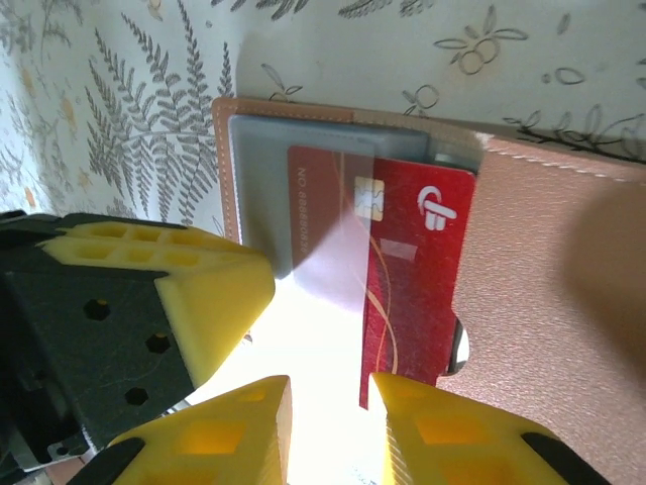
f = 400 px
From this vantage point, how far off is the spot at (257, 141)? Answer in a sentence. From the look of it, the spot at (257, 141) is 12.8 cm from the camera.
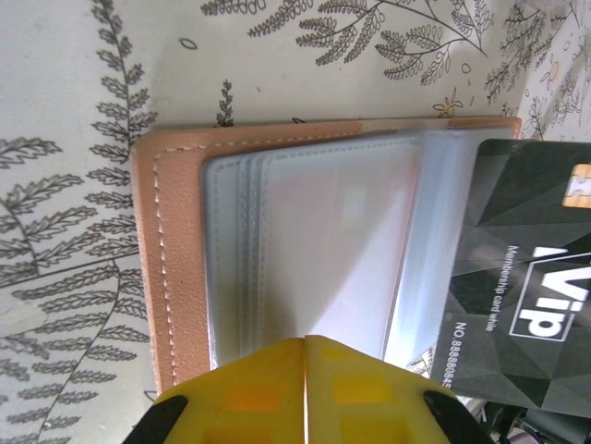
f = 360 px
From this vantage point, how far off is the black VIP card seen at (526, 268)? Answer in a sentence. From the look of it, the black VIP card seen at (526, 268) is 11.5 cm from the camera.
